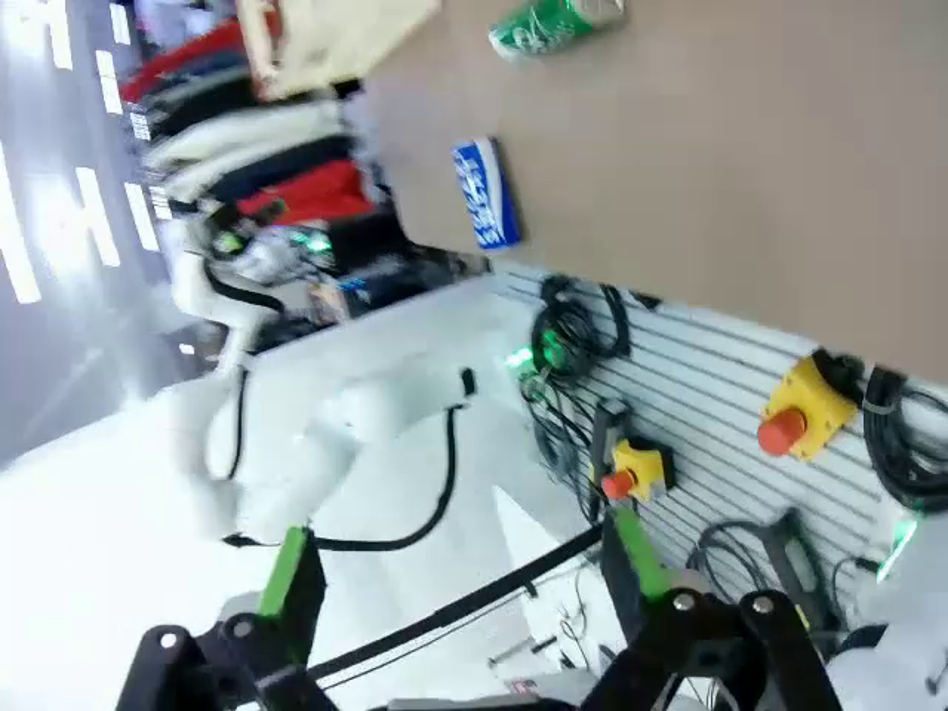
**Question:** What would the blue can near (x=482, y=178) measure tip to tip? No need to be exact.
**Answer:** 13cm

**Question:** Depth to the blue can near (x=482, y=178), please. No need to be exact.
**Answer:** 59cm

**Question:** The green can near (x=544, y=25) is how far from the camera? No need to be exact.
**Answer:** 36cm

